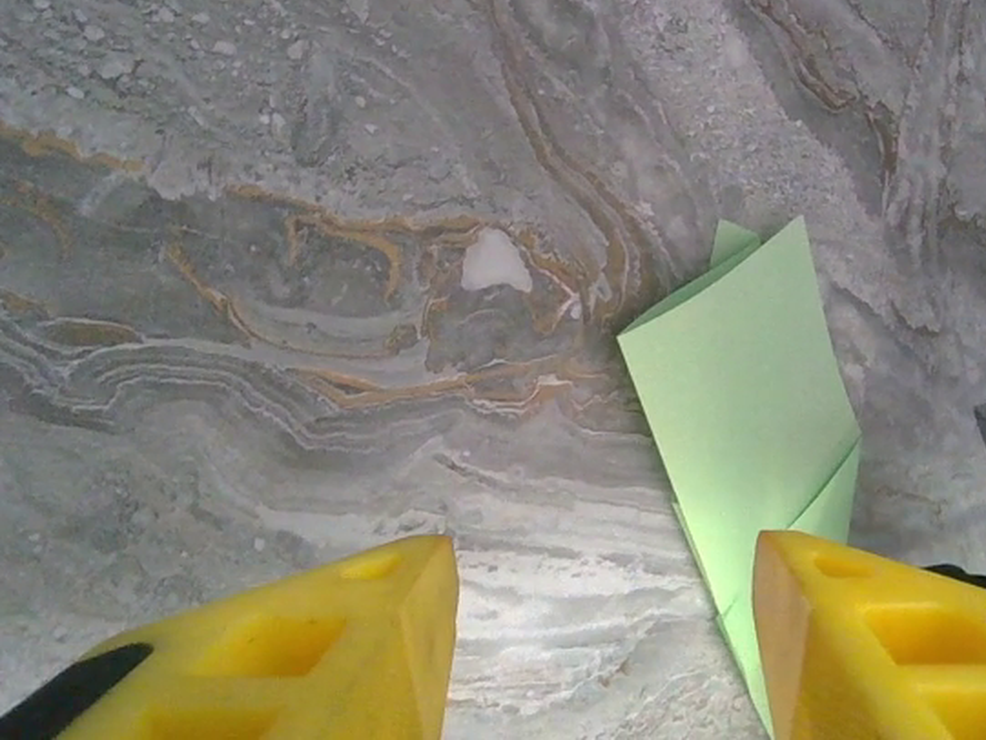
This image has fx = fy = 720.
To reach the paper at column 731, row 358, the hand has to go right.
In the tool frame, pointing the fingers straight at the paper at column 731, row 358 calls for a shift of 1.7 inches to the right and 1.9 inches down.
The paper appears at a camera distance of 9.5 inches.
